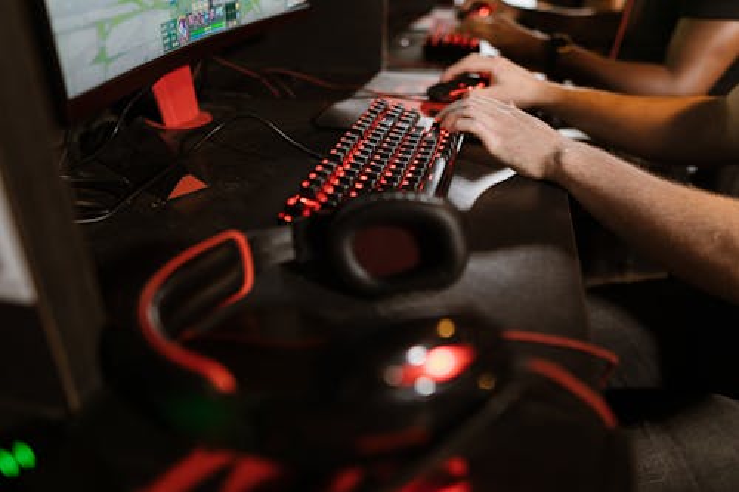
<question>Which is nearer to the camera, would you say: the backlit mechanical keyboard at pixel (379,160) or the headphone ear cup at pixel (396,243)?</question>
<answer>the headphone ear cup</answer>
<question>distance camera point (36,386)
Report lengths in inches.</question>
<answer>19.7 inches</answer>
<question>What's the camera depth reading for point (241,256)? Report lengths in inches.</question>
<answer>24.1 inches</answer>
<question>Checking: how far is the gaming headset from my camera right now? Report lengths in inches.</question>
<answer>20.3 inches</answer>
